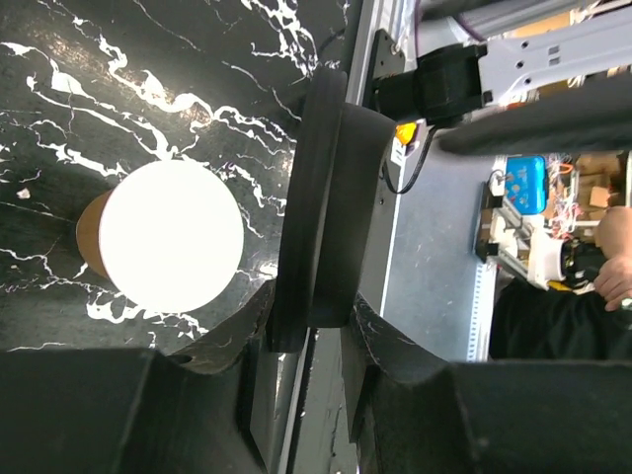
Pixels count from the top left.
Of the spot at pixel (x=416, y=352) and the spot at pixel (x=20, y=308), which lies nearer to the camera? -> the spot at pixel (x=416, y=352)
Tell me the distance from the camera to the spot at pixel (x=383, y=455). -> 6.9 cm
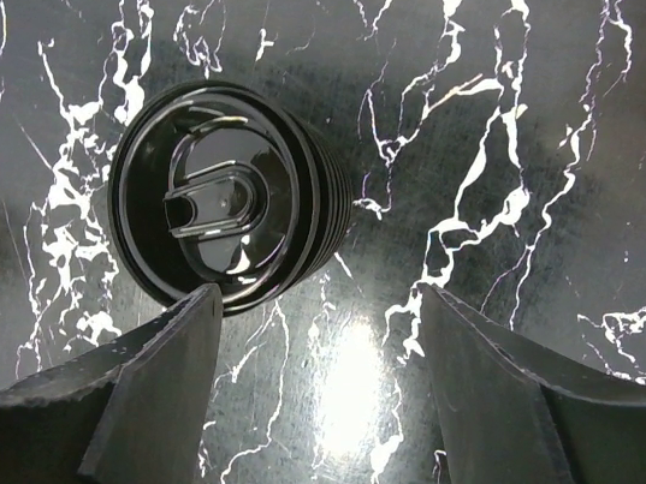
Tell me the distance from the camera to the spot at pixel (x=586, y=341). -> 25.4 cm
